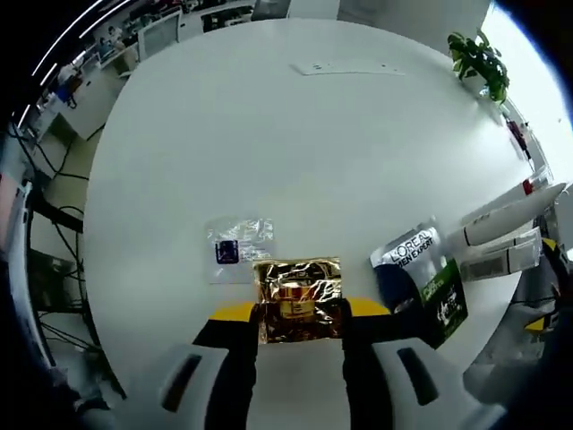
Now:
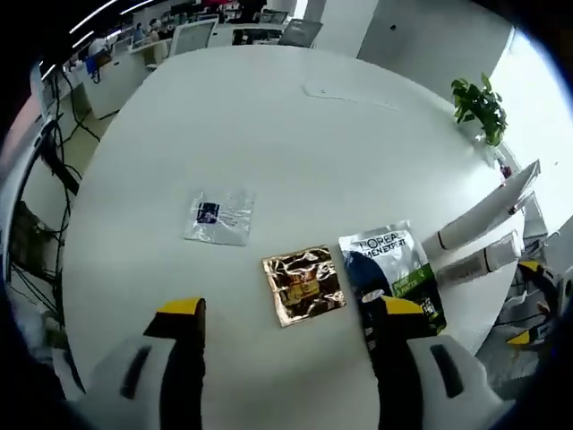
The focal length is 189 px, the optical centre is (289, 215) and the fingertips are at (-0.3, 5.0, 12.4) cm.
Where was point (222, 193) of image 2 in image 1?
[235, 224]
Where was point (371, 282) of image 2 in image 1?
[401, 293]
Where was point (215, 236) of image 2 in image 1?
[240, 274]
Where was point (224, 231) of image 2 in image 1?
[248, 269]
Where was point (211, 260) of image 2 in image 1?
[243, 299]
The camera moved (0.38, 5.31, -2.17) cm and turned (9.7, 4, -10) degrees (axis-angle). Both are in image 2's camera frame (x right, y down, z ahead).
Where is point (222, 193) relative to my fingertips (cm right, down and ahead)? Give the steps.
Same point in image 1: (235, 224)
Lens distortion: small
Corrected for the turn = (235, 224) rotated by (-9.7, -4, 10) degrees = (216, 246)
Parallax in y = 246 − 193 = 53 px
Pixels from centre = 246 − 215 = 31 px
Depth = (focal length × move down − pixels from centre × move ahead) ÷ parallax = (189 × 5.31 − 31 × (-2.17)) ÷ 53 = (1003.59 − (-67.27)) ÷ 53 = 1070.86 ÷ 53 = 20.2 cm
Right of the camera ≈ -7.5 cm
Down from the camera ≈ -2.4 cm
Offset = (right, down, depth) − fingertips = (-7.5, -2.4, 20.2) − (-0.3, 5.0, 12.4) = (-7.2, -7.4, 7.8) cm
Between the fingers? no
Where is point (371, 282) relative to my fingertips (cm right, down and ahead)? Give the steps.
Same point in image 1: (401, 293)
Lens distortion: too large to triangulate
Estimated depth ≈ 16.3 cm
Right of the camera ≈ 7.9 cm
Down from the camera ≈ 6.6 cm
Offset = (right, down, depth) − fingertips = (7.9, 6.6, 16.3) − (-0.3, 5.0, 12.4) = (8.2, 1.6, 3.9) cm
Between the fingers? no
